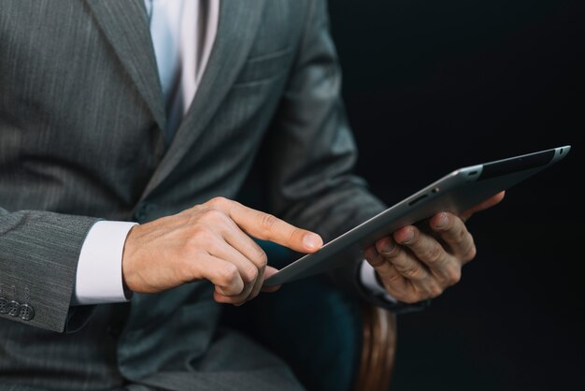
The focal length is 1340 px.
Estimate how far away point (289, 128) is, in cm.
152.2
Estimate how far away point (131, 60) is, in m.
1.260
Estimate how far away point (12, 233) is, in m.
1.191
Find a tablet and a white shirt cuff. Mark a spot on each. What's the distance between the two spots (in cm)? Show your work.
Tablet: at (421, 207), depth ≈ 109.2 cm
White shirt cuff: at (102, 265), depth ≈ 117.0 cm
Gap across the image ≈ 27.5 cm
Depth gap = 117.0 - 109.2 = 7.8 cm
Straight-line distance = sqrt(gap across the image^2 + depth gap^2) = sqrt(27.5^2 + 7.8^2) = 28.6 cm
